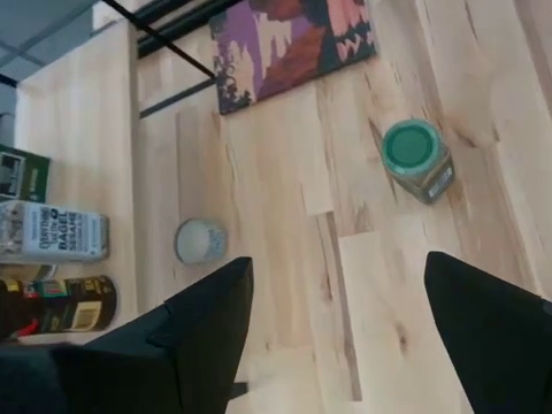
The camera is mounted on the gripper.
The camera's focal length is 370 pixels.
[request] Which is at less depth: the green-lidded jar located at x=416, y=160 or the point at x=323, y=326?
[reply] The green-lidded jar located at x=416, y=160.
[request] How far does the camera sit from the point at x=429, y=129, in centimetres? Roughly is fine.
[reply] About 26 centimetres.
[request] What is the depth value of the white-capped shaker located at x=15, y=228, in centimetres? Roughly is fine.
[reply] About 29 centimetres.
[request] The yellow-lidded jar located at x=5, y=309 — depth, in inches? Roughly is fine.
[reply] About 10 inches.
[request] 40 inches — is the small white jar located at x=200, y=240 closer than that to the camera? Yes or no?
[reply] Yes.
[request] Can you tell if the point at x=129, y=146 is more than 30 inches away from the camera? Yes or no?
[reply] No.
